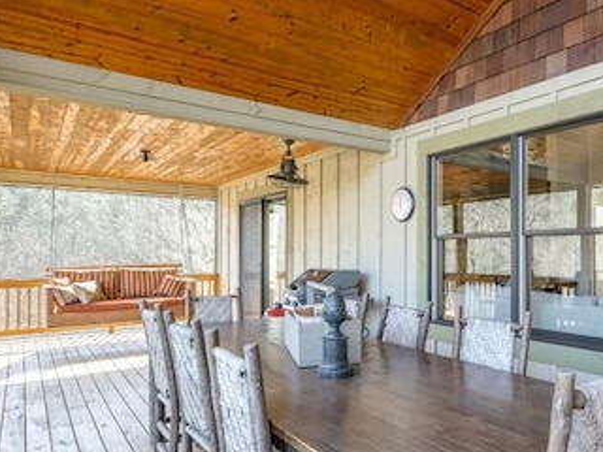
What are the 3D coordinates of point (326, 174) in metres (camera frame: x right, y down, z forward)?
(0.37, -0.62, 6.15)

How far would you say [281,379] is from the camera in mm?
2153

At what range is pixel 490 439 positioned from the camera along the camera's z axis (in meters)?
1.36

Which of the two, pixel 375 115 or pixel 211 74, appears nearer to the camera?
pixel 211 74

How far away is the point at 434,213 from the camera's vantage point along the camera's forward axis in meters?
4.33

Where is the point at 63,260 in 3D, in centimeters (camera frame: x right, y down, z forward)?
(-385, 62, 910)

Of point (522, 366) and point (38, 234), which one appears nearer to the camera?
point (522, 366)

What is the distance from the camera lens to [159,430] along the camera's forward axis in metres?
3.05

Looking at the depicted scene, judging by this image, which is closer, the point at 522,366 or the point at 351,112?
the point at 522,366

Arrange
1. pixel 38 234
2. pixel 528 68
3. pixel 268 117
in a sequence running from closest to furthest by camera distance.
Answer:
1. pixel 528 68
2. pixel 268 117
3. pixel 38 234

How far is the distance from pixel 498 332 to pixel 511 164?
1.66m

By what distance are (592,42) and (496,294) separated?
1.89 metres

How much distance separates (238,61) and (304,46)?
0.48m

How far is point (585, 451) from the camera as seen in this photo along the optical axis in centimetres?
105

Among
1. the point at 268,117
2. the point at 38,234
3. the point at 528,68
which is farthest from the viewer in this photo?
the point at 38,234

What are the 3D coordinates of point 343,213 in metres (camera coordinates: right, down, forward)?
(0.54, -0.13, 5.72)

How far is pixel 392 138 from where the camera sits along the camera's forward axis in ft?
16.0

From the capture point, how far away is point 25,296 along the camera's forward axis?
821 cm

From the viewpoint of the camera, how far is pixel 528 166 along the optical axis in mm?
3403

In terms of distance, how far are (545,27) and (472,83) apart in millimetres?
731

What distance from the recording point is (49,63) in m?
3.50

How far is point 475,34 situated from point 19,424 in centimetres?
458

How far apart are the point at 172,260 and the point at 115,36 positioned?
6.71 meters
